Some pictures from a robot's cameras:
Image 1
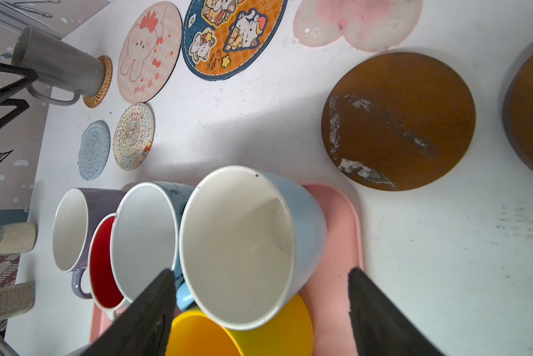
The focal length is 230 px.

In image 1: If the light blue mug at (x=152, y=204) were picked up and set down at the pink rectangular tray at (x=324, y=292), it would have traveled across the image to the right.
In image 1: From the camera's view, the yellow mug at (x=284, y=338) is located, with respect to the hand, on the right.
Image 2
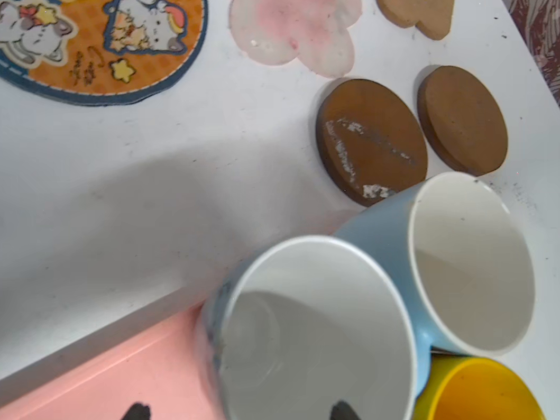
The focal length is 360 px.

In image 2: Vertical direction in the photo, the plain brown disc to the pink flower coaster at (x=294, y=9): up.
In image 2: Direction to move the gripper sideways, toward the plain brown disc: right.
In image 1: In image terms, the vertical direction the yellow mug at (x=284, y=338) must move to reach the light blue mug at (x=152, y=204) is up.
